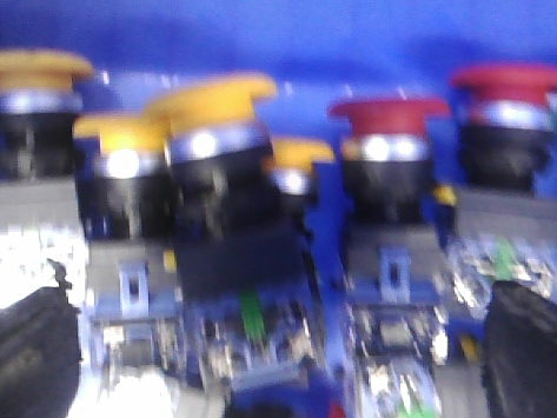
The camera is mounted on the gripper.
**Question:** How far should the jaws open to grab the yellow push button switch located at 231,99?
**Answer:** 12 millimetres.

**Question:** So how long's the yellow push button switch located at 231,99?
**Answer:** 35 millimetres.

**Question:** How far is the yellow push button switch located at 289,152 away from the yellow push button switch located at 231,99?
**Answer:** 34 millimetres.

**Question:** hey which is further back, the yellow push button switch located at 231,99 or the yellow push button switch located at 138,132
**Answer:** The yellow push button switch located at 138,132.

